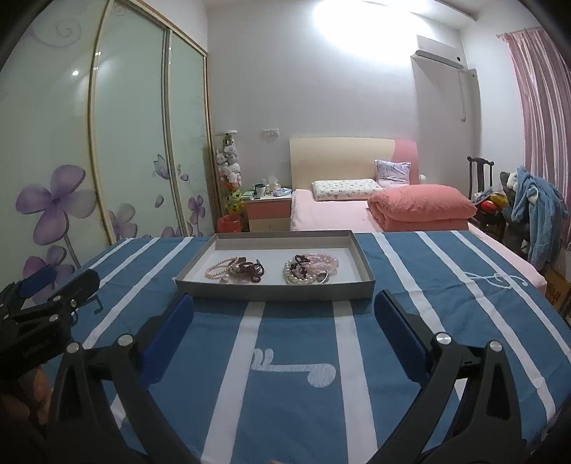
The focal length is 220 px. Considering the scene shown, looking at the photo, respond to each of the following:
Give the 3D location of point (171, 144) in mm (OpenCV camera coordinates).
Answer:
(-885, -690, 1455)

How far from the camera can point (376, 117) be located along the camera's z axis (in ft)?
6.72

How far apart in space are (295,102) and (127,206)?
1.91m

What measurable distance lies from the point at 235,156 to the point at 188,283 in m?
2.05

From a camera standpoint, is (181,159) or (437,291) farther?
(181,159)

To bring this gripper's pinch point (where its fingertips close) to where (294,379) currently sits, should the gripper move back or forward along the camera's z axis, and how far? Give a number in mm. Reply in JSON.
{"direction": "forward", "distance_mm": 71}

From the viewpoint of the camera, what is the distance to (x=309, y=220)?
5.010ft

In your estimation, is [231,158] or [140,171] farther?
[231,158]

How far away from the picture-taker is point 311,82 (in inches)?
77.31

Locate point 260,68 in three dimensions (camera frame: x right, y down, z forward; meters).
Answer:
(-0.265, -1.824, 1.922)

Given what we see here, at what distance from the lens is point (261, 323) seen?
28.9 centimetres

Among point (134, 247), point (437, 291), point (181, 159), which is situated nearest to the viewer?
point (437, 291)

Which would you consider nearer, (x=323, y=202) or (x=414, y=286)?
(x=414, y=286)

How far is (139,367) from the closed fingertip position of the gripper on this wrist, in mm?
92

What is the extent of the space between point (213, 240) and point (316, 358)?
1.224 feet

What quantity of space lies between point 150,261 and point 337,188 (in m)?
1.75

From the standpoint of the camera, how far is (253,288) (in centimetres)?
32.1

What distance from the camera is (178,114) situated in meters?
1.54

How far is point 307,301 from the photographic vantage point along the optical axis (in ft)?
1.06

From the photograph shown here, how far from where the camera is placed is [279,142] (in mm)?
2231

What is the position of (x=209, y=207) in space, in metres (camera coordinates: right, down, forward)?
(-0.809, -0.277, 2.256)

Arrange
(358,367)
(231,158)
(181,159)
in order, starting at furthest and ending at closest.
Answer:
(231,158), (181,159), (358,367)

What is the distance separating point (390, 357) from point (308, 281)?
19.1cm

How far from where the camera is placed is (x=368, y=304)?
30.3 cm

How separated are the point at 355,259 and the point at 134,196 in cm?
132.4

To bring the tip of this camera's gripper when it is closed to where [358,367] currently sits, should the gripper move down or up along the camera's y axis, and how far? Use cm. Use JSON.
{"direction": "down", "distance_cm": 11.6}

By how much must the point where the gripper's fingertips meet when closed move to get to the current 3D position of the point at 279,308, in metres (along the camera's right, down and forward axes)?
(-0.009, 0.077, 0.186)
